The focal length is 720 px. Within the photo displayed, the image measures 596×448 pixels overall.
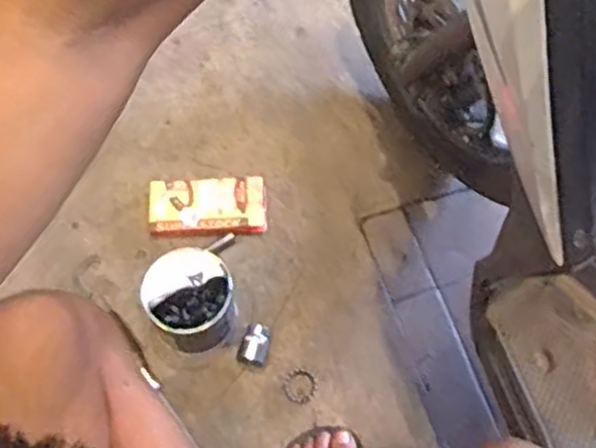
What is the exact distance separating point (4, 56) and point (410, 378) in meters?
0.824

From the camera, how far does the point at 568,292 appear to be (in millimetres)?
663

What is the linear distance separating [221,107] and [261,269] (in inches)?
11.63

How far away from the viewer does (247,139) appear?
1.126 meters

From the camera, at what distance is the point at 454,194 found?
3.484ft

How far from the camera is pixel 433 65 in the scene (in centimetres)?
81.2

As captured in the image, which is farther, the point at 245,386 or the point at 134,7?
the point at 245,386

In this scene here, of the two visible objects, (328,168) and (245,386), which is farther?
(328,168)

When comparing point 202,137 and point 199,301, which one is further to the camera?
point 202,137

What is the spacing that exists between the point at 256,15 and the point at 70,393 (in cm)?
82.7

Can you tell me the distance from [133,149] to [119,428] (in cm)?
58.6

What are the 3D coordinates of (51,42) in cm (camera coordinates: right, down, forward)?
(-6.3, -4.7, 18.6)

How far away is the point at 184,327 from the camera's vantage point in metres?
0.884

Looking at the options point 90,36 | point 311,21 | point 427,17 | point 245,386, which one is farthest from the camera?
point 311,21

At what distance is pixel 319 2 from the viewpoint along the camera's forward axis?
1.225 m

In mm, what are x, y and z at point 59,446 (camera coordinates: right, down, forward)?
(-168, 156, 537)

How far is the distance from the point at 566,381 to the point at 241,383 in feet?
1.449

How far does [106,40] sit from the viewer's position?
198 millimetres

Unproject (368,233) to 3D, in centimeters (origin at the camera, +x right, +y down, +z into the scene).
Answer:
(10.0, 1.3, 102.4)

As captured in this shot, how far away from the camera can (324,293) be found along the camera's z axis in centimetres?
99.4

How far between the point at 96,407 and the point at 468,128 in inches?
18.85

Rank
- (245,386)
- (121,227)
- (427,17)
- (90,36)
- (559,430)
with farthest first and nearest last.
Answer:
(121,227)
(245,386)
(427,17)
(559,430)
(90,36)

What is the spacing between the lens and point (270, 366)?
3.110ft
